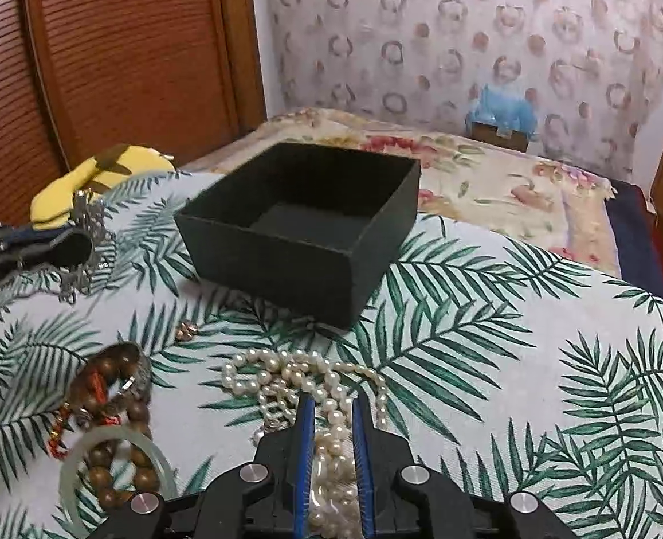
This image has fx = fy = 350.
**Find the depth of the surface at (x=70, y=252).
(1) 219 millimetres (2) 144 millimetres**
2

**Given the surface at (x=312, y=190) and the surface at (x=334, y=496), return the one farther from the camera.
(1) the surface at (x=312, y=190) (2) the surface at (x=334, y=496)**
1

**Could you estimate how far the surface at (x=597, y=441) is from the camera?
(1) 41 millimetres (2) 74 millimetres (3) 132 millimetres**
3

**Find the distance between the surface at (x=312, y=190) and the surface at (x=335, y=144).
(1) 963 millimetres (2) 1371 millimetres**
1

**Which is farther out, the surface at (x=55, y=375) or the surface at (x=335, y=144)?
(1) the surface at (x=335, y=144) (2) the surface at (x=55, y=375)**
1

**Where along the depth axis is the surface at (x=532, y=303), counting from the camera?
(1) 210 millimetres (2) 115 millimetres**
1

